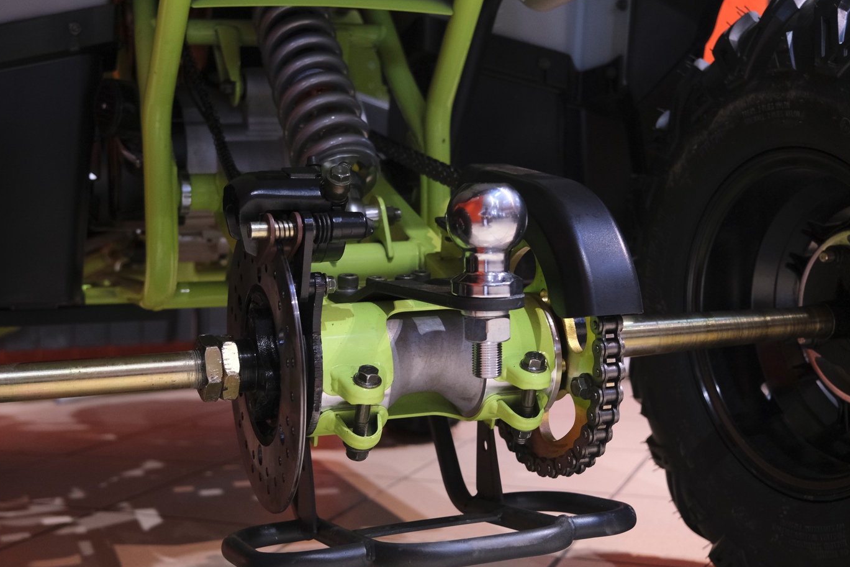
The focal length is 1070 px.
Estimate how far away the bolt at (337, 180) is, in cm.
66.7
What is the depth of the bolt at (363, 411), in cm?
66.7
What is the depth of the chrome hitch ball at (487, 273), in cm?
67.3
